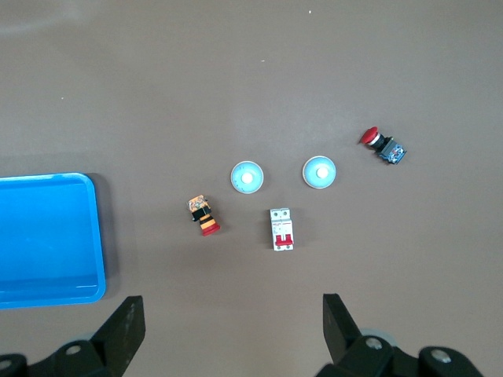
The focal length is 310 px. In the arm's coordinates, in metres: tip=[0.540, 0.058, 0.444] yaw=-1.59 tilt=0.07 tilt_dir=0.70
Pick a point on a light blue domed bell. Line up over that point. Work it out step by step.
Light blue domed bell: at (318, 170)
Going straight down, the gripper lands at: (255, 204)
Gap right in the picture ≈ 0.119 m
Gap up in the picture ≈ 0.065 m
Picture right, in the arm's axes = (cos(yaw), sin(yaw)) = (cos(-1.59), sin(-1.59)) = (-0.019, -1.000)
Picture up, in the arm's axes = (-sin(yaw), cos(yaw)) = (1.000, -0.019)
Move = gap right × picture right + gap up × picture up = 0.119 × (-0.019, -1.000) + 0.065 × (1.000, -0.019) = (0.063, -0.120) m
Goal = tip + move = (0.540, 0.058) + (0.063, -0.120) = (0.603, -0.062) m
Distance to move = √(0.063² + (-0.120)²) = 0.136 m
Lined up already (within 0.02 m)? 0.136 ≥ 0.02, so no
